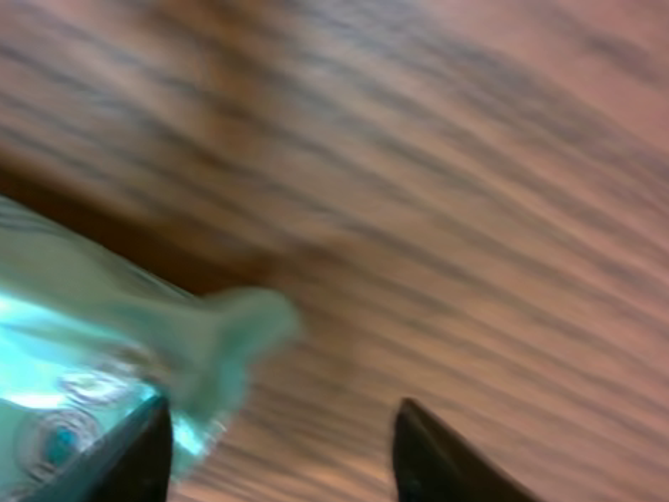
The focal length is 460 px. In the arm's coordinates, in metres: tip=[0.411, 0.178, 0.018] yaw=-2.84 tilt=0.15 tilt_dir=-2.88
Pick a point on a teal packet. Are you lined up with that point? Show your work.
Teal packet: pixel (7, 336)
Going straight down, the gripper lands at: (267, 360)
Offset right in the image ≈ -0.055 m
Offset up in the image ≈ 0.016 m
Image right, in the arm's axes = (cos(yaw), sin(yaw)) = (cos(-2.84), sin(-2.84)) = (-0.955, -0.297)
Image up, in the arm's axes = (-sin(yaw), cos(yaw)) = (0.297, -0.955)
Move = offset right × image right + offset up × image up = -0.055 × (-0.955, -0.297) + 0.016 × (0.297, -0.955) = (0.057, 0.001) m
Goal = tip + move = (0.411, 0.178) + (0.057, 0.001) = (0.468, 0.179) m
Length of the move = √(0.057² + 0.001²) = 0.057 m
Lined up (within 0.02 m)? 0.057 ≥ 0.02, so no
